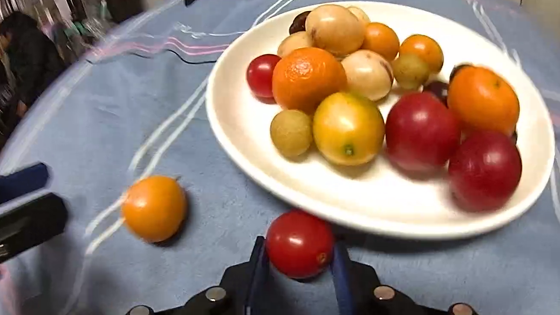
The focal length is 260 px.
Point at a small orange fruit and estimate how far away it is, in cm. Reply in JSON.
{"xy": [155, 204], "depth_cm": 11.8}
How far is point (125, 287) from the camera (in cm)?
11.6
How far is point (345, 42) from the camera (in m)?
0.162
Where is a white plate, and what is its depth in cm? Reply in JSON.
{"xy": [376, 200], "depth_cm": 13.3}
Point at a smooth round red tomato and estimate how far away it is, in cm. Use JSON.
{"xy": [300, 242], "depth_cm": 10.6}
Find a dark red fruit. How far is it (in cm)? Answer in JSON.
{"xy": [486, 169], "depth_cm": 9.3}
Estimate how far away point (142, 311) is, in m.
0.064
